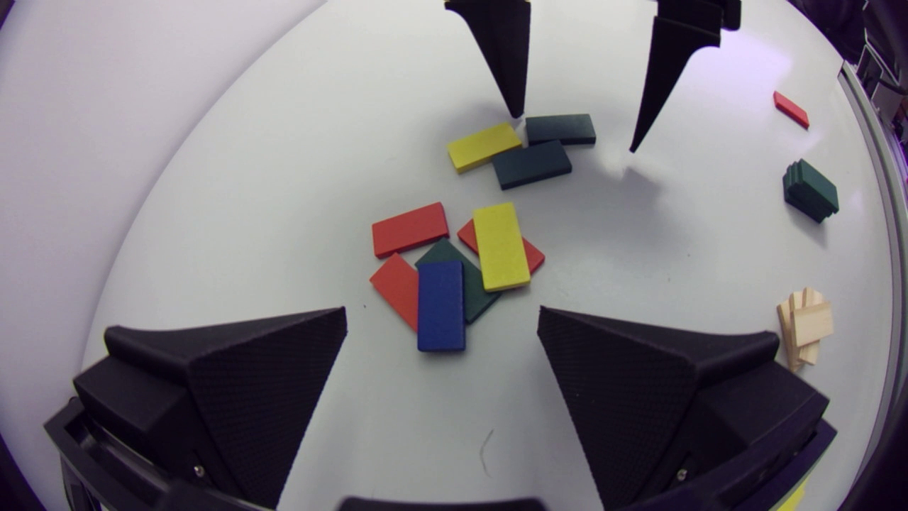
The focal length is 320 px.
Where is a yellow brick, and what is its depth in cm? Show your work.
Pixel: (471, 151)
Opposite edges: (451, 159), (516, 134)
Apparent size = sqrt((516 - 451)^2 + (159 - 134)^2) = 70 px
Physical size: about 4.2 cm
Depth = focal length * physical size / apparent size = 320 * 4.2 / 70 = 19.2 cm
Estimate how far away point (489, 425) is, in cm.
12.2
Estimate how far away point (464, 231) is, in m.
0.162
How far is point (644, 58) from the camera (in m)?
0.196
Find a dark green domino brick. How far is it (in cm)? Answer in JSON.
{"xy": [534, 164], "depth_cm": 17.0}
